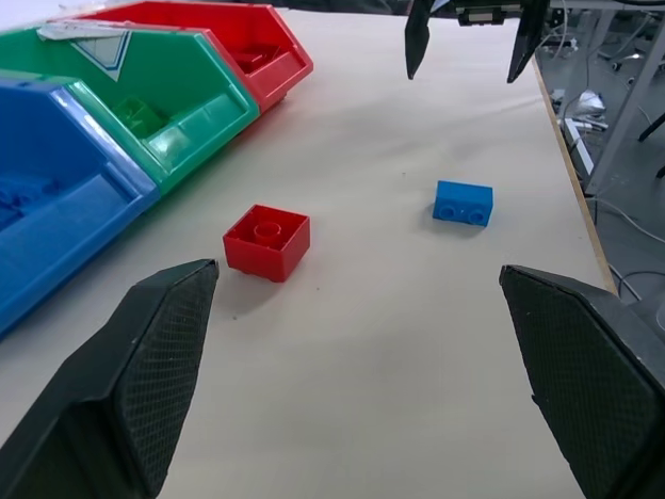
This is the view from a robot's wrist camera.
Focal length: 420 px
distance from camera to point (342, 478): 12.8 centimetres
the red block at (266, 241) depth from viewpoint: 19.5 centimetres
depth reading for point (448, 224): 23.7 centimetres
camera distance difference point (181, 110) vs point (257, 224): 9.0 centimetres
